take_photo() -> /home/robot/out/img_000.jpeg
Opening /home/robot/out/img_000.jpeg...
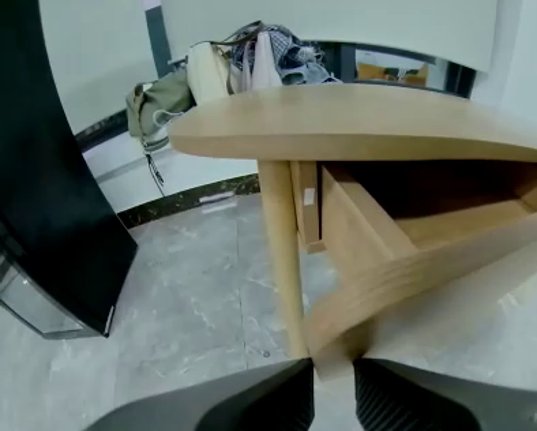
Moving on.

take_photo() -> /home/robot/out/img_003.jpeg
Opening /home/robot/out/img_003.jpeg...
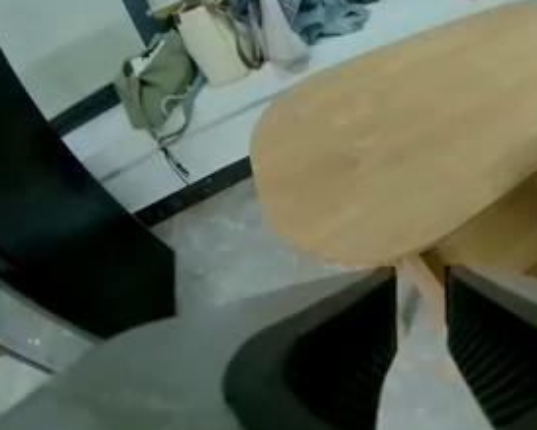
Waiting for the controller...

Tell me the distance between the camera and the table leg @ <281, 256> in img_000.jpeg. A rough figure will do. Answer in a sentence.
Seen from the camera, the table leg @ <281, 256> in img_000.jpeg lies at a depth of 25 cm.
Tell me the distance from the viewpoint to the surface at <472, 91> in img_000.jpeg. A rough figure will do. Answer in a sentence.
The camera's distance to the surface at <472, 91> in img_000.jpeg comes out to 84 cm.
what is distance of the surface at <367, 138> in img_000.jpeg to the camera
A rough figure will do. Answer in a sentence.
The surface at <367, 138> in img_000.jpeg lies at roughly 10 cm from the camera.
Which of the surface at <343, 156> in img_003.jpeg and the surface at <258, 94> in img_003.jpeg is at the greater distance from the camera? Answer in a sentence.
Of the surface at <343, 156> in img_003.jpeg and the surface at <258, 94> in img_003.jpeg, the one with the larger depth is the surface at <258, 94> in img_003.jpeg.
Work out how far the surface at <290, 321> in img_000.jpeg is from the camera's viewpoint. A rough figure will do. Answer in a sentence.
The picture puts the surface at <290, 321> in img_000.jpeg at a depth of 31 cm.
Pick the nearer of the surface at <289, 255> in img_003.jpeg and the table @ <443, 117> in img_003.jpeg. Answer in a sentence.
Depth-wise, of the surface at <289, 255> in img_003.jpeg and the table @ <443, 117> in img_003.jpeg, the nearer is the table @ <443, 117> in img_003.jpeg.
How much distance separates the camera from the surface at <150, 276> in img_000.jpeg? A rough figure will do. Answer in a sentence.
The distance from the camera to the surface at <150, 276> in img_000.jpeg is 69 cm.
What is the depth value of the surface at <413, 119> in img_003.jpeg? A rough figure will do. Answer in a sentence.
From the lens, the surface at <413, 119> in img_003.jpeg is about 43 cm away.
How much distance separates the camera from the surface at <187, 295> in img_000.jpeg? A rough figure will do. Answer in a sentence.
The surface at <187, 295> in img_000.jpeg lies at roughly 59 cm from the camera.
